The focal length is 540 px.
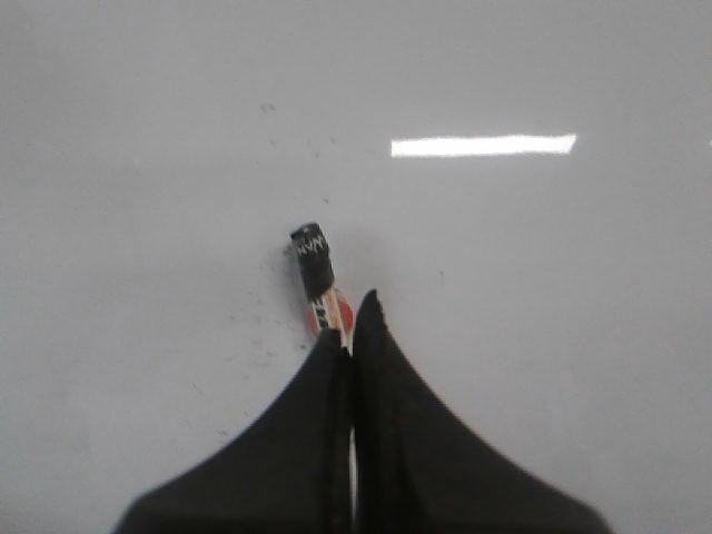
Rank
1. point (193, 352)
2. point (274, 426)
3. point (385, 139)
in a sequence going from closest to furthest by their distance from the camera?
point (274, 426)
point (385, 139)
point (193, 352)

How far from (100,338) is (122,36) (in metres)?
0.192

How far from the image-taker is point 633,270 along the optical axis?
35.4 cm

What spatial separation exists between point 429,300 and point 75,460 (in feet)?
0.868

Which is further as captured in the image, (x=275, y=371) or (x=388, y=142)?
(x=275, y=371)

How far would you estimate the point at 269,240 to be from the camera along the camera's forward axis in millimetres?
351

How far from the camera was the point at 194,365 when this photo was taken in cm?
36.5

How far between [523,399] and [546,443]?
35mm

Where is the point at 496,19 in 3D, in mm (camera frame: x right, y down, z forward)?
(84, -133, 328)

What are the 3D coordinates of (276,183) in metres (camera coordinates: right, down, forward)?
(-0.051, -0.038, 0.345)

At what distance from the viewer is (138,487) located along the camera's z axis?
1.240 feet

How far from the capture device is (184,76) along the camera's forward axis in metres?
0.336

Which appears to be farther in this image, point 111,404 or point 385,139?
point 111,404

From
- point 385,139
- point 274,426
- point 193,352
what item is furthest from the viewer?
point 193,352

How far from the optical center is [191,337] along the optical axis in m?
0.362

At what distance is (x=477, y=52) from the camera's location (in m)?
0.332

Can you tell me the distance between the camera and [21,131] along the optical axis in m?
0.342

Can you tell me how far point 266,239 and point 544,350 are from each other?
19.7 centimetres

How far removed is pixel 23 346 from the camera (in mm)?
363

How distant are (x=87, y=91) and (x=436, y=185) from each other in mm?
223

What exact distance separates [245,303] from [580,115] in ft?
0.794

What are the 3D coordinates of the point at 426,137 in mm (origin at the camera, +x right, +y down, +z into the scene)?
(43, -65, 340)

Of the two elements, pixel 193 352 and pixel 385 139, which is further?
pixel 193 352
